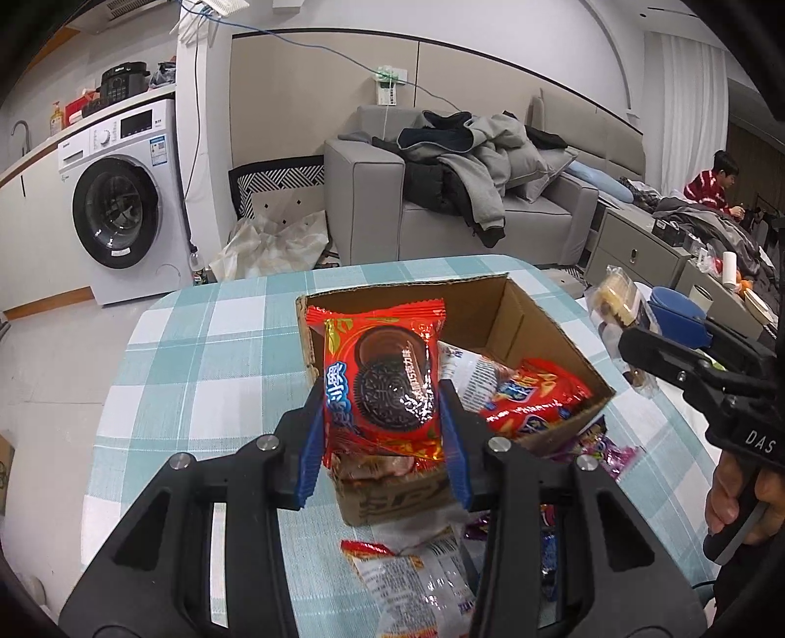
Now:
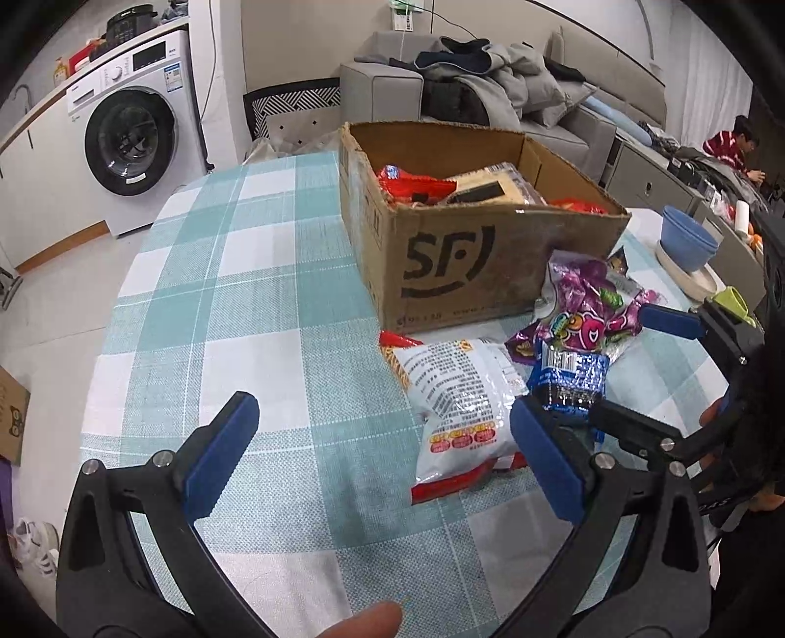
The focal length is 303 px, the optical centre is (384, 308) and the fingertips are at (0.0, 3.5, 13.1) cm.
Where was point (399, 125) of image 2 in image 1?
[364, 292]
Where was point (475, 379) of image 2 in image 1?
[422, 598]
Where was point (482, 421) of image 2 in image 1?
[425, 627]
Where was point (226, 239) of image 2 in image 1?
[195, 389]
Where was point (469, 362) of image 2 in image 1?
[419, 582]
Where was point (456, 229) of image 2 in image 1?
[408, 489]
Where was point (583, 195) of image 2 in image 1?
[566, 359]
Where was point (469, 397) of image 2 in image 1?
[415, 612]
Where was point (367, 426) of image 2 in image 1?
[335, 602]
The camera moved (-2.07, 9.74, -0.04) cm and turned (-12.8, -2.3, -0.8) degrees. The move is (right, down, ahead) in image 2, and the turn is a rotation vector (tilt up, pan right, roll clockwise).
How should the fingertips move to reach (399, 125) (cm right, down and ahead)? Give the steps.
Same point in image 1: (364, 292)
Lens distortion: too large to triangulate
Depth by eye ≈ 24.1 cm
Right of the camera ≈ 1.4 cm
Down from the camera ≈ -16.7 cm
From the fingertips = (right, down, depth) − fingertips = (1.4, -16.7, 24.1) − (0.0, 3.5, 13.1) = (1.4, -20.2, 11.0) cm
Would the fingertips close on that exact spot? no
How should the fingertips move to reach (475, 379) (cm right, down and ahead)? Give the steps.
Same point in image 1: (422, 598)
Lens distortion: too large to triangulate
Depth by eye ≈ 14.8 cm
Right of the camera ≈ 4.7 cm
Down from the camera ≈ 3.6 cm
From the fingertips = (right, down, depth) − fingertips = (4.7, 3.6, 14.8) − (0.0, 3.5, 13.1) = (4.7, 0.1, 1.7) cm
Would the fingertips close on that exact spot? no
